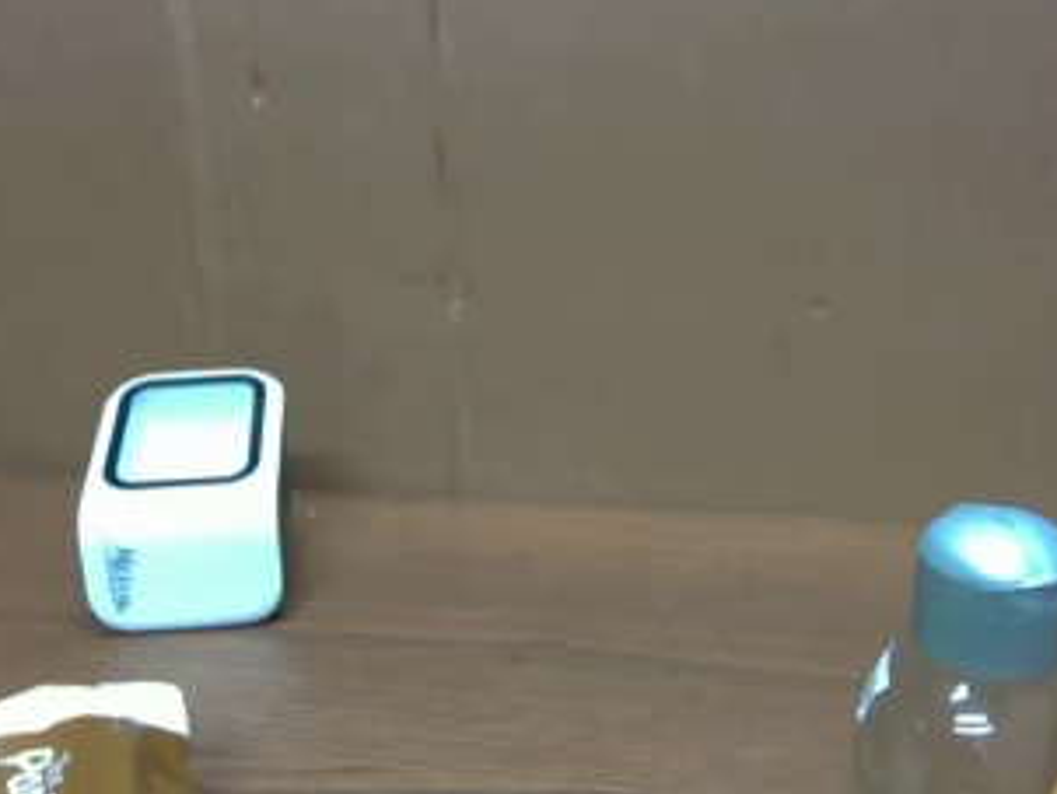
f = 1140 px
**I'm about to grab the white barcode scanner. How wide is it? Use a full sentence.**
To fit around the white barcode scanner, the fingers should spread 9 cm.

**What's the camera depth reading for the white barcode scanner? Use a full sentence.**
The camera is separated from the white barcode scanner by 53 cm.

